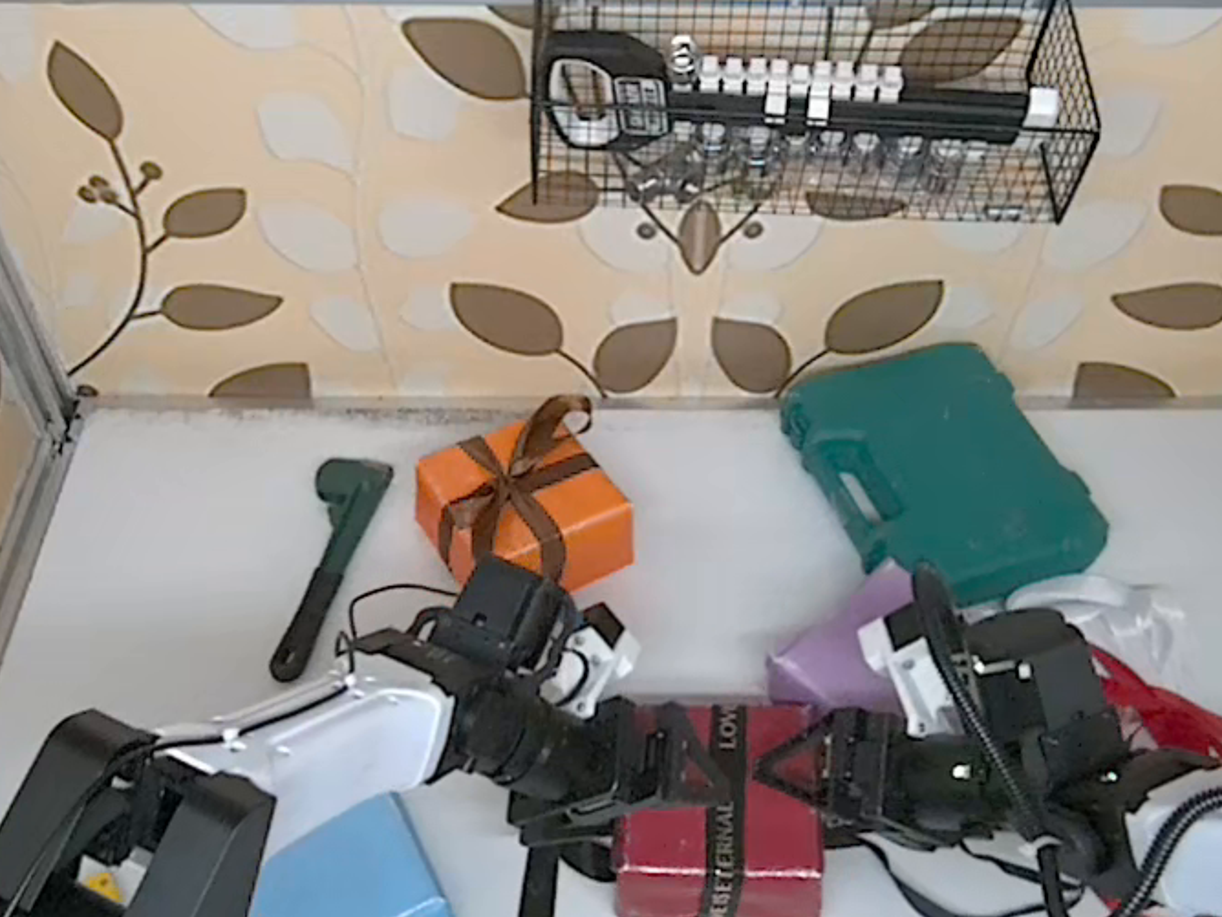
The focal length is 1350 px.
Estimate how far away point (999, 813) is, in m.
0.767
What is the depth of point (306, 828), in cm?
58.7
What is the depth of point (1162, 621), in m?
1.063
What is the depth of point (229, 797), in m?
0.512
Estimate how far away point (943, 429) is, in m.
1.145
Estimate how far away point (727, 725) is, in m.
0.925
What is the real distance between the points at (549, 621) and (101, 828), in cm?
31.8
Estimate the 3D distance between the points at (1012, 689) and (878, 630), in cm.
14.2
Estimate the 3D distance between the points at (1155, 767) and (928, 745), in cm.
14.6
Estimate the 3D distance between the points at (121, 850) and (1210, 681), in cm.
82.1
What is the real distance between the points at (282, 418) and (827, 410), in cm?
48.8
